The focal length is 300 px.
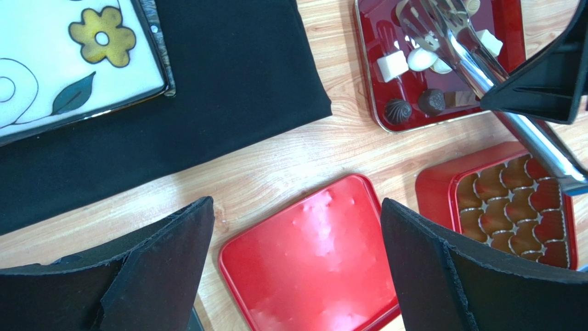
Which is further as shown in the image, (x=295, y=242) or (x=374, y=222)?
(x=374, y=222)

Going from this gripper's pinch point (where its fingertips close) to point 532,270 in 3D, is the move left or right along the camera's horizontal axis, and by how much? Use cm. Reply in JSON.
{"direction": "right", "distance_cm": 5.2}

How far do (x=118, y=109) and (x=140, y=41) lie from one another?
0.194 ft

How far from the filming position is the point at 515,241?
0.372 meters

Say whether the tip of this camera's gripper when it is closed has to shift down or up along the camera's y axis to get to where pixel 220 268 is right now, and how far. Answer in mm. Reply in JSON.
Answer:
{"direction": "down", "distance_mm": 81}

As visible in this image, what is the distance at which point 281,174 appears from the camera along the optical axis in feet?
1.030

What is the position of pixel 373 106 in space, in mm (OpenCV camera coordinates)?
(81, -67, 322)

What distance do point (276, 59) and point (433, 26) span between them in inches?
6.65

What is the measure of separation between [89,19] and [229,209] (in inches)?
7.86

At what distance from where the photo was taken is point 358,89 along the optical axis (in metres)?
0.335

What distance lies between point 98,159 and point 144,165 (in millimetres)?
36

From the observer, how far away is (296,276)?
326mm

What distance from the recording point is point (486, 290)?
6.5cm

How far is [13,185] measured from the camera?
9.13 inches

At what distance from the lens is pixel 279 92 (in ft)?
0.963

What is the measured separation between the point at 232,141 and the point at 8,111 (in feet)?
0.554

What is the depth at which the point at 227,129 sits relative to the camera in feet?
0.925

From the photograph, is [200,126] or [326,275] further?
[326,275]

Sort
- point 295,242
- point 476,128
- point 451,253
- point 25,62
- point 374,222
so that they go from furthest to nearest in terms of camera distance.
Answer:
point 476,128 > point 374,222 > point 295,242 > point 25,62 > point 451,253

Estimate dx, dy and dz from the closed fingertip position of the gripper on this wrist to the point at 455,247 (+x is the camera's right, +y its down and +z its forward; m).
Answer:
(0.045, 0.003, -0.066)

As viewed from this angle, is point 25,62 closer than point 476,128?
Yes

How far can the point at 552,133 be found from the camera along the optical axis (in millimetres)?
292

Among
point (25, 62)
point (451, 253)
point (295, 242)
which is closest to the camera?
point (451, 253)

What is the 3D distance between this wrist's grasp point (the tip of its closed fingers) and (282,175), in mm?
166

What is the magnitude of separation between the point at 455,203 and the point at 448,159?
84 mm

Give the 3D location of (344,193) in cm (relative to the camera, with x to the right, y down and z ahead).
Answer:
(5.2, 2.8, 33.7)

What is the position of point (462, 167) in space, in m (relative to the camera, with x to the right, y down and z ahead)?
(0.188, -0.001, 0.340)
